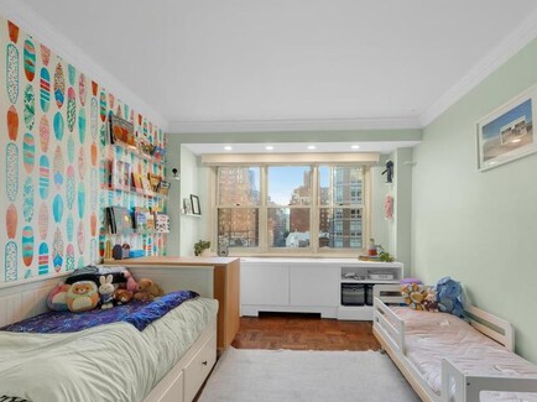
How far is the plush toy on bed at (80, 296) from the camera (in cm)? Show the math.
Edge pixels: (66, 297), (99, 297)
Physical size ≈ 22.7 cm
Size in the image = 99 − 66 = 33 px
Focal length ≈ 310 px
Depth = focal length × physical size / size in the image = 310 × 22.7 / 33 = 213.2 cm
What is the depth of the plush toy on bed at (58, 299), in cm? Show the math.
Edge pixels: (60, 283), (60, 311)
Physical size ≈ 18.4 cm
Size in the image = 311 − 283 = 28 px
Depth = focal length × physical size / size in the image = 310 × 18.4 / 28 = 203.7 cm
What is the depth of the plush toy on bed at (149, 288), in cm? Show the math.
Edge pixels: (133, 292), (163, 292)
Physical size ≈ 24.5 cm
Size in the image = 163 − 133 = 30 px
Depth = focal length × physical size / size in the image = 310 × 24.5 / 30 = 253.2 cm
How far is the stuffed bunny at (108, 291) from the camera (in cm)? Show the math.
Edge pixels: (104, 274), (109, 308)
Physical size ≈ 24.1 cm
Size in the image = √((109 − 104)² + (308 − 274)²) = 34 px
Depth = focal length × physical size / size in the image = 310 × 24.1 / 34 = 219.7 cm
